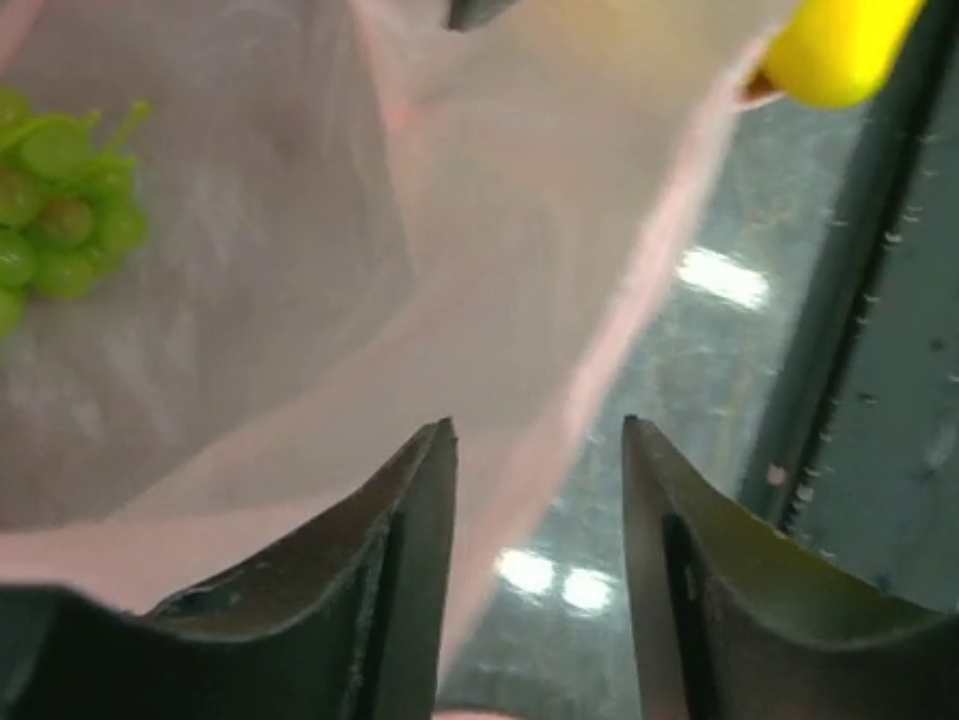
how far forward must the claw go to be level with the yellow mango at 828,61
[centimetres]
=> 20.7 centimetres.
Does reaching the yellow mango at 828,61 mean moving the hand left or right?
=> Right.
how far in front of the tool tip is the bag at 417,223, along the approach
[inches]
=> 7.0 inches.
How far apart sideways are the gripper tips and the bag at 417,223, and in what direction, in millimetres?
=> 51 millimetres left.
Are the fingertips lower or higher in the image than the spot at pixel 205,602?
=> Higher.
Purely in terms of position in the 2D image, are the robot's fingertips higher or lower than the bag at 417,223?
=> Lower.
